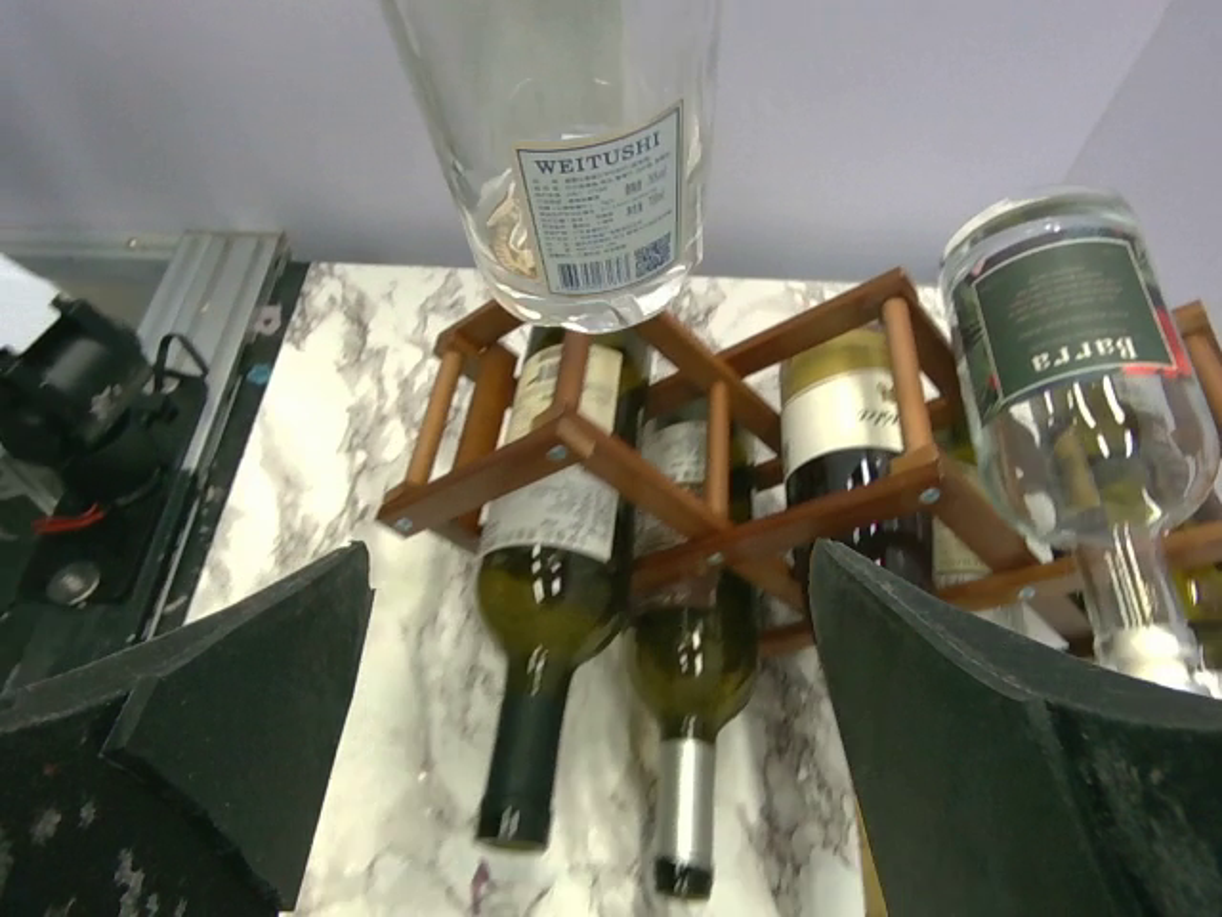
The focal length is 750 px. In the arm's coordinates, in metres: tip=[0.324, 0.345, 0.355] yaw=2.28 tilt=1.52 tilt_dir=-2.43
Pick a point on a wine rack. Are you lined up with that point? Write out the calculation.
Wine rack: pixel (440, 505)
Spot straight below the gripper: (552, 866)
Error right in the image ~ -0.063 m
Error up in the image ~ 0.122 m
Image right, in the arm's axes = (cos(yaw), sin(yaw)) = (cos(2.28), sin(2.28)) = (-0.651, 0.759)
Image up, in the arm's axes = (-sin(yaw), cos(yaw)) = (-0.759, -0.651)
Move = error right * image right + error up * image up = -0.063 * (-0.651, 0.759) + 0.122 * (-0.759, -0.651) = (-0.052, -0.127) m
New position = tip + move = (0.324, 0.345) + (-0.052, -0.127) = (0.272, 0.218) m
Distance to move = sqrt((-0.052)**2 + (-0.127)**2) = 0.137 m
Lined up (within 0.02 m)? 0.137 >= 0.02, so no
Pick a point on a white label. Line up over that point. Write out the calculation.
White label: pixel (562, 511)
Spot straight below the gripper: (552, 866)
Error right in the image ~ -0.005 m
Error up in the image ~ 0.114 m
Image right, in the arm's axes = (cos(yaw), sin(yaw)) = (cos(2.28), sin(2.28)) = (-0.651, 0.759)
Image up, in the arm's axes = (-sin(yaw), cos(yaw)) = (-0.759, -0.651)
Move = error right * image right + error up * image up = -0.005 * (-0.651, 0.759) + 0.114 * (-0.759, -0.651) = (-0.083, -0.078) m
New position = tip + move = (0.324, 0.345) + (-0.083, -0.078) = (0.241, 0.267) m
Distance to move = sqrt((-0.083)**2 + (-0.078)**2) = 0.114 m
Lined up before the move (within 0.02 m)? 0.114 >= 0.02, so no
